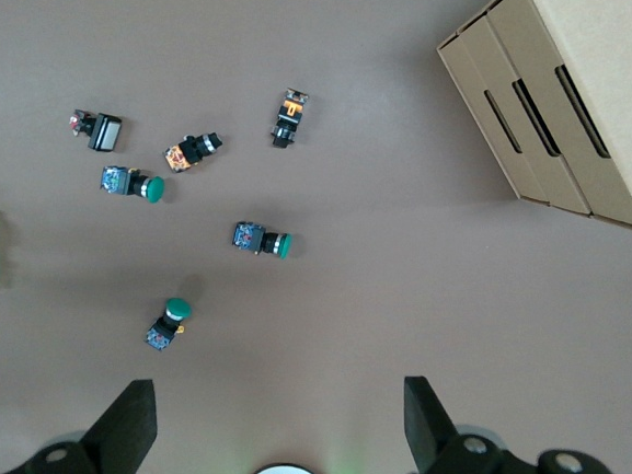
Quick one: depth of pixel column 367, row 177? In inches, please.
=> 23.8 inches
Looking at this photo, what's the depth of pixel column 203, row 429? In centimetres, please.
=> 69.4 centimetres
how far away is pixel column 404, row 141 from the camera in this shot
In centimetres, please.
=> 59.4 centimetres
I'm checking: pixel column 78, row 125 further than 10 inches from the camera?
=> yes
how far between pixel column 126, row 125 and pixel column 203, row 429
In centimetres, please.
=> 49.3 centimetres
